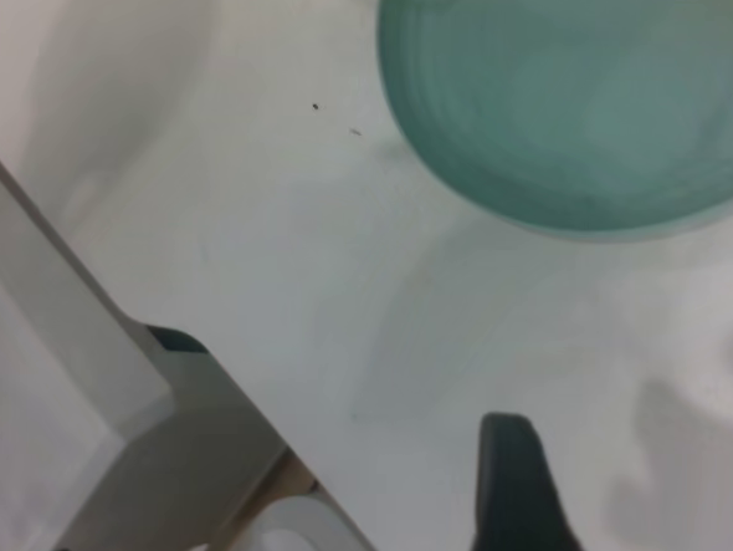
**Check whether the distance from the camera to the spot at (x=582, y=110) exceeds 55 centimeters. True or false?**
false

